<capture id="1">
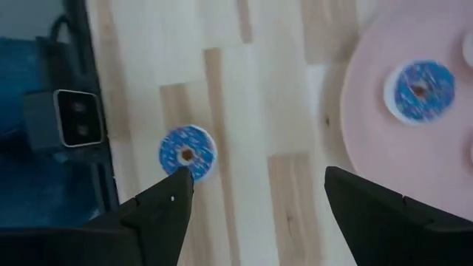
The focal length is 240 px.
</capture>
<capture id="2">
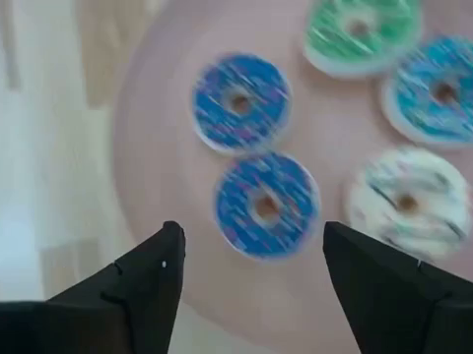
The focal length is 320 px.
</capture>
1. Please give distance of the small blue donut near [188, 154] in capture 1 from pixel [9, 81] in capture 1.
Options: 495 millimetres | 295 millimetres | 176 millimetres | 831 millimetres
176 millimetres
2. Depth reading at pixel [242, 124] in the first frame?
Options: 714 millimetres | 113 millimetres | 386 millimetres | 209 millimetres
209 millimetres
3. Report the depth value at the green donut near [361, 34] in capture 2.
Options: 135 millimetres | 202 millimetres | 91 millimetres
135 millimetres
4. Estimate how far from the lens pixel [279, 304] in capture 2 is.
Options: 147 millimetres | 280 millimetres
147 millimetres
